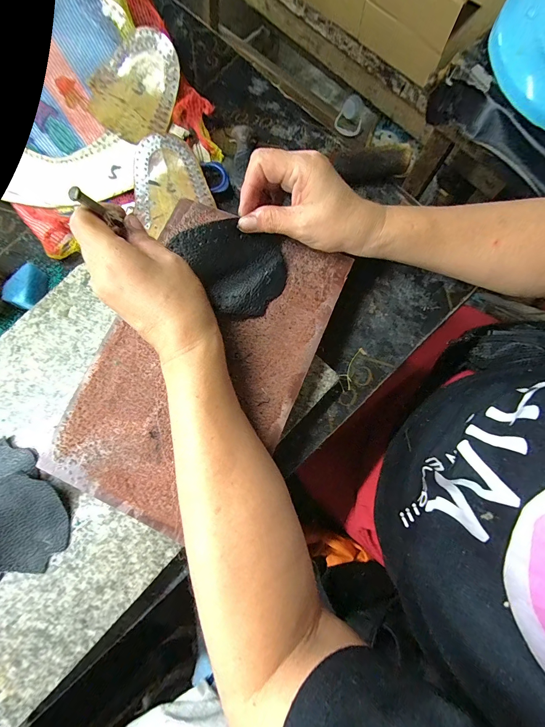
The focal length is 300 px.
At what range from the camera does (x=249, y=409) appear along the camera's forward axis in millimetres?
252

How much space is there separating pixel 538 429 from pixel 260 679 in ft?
0.76

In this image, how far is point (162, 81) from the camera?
0.31m

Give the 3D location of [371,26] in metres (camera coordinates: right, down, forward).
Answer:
(0.218, -0.741, 0.651)

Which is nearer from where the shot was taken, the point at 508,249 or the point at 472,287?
the point at 508,249

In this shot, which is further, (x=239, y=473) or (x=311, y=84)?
(x=311, y=84)

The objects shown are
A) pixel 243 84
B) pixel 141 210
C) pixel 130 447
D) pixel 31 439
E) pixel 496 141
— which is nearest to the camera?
pixel 130 447

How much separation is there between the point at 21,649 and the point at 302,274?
402 mm

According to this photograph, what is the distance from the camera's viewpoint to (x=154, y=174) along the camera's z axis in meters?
0.32

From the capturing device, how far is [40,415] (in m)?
0.28

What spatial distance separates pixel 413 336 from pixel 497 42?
1.617ft

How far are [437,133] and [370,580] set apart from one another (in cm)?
76.9

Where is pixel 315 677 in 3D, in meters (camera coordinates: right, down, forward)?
(0.023, 0.165, 0.156)

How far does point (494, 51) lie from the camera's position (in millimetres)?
430

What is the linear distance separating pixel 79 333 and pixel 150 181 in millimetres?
178

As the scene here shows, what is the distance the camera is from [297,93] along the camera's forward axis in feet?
3.27

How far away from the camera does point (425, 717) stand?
132mm

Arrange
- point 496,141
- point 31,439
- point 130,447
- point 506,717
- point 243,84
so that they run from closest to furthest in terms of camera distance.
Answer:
point 506,717, point 130,447, point 31,439, point 243,84, point 496,141

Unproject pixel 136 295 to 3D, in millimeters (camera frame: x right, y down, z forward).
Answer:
(-92, -46, 200)

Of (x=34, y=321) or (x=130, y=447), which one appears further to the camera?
(x=34, y=321)

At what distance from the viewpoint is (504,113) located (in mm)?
440

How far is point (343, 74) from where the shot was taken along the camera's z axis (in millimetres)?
773

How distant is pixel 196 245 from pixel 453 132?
1.767 feet
